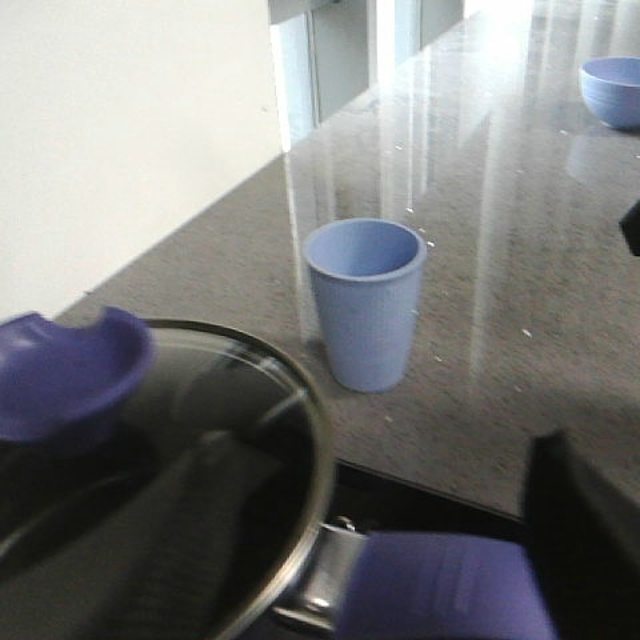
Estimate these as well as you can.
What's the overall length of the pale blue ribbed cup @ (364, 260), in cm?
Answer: About 12.7 cm.
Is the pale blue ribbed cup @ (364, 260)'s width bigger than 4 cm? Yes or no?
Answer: Yes.
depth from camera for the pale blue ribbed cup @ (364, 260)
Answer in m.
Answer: About 0.492 m.
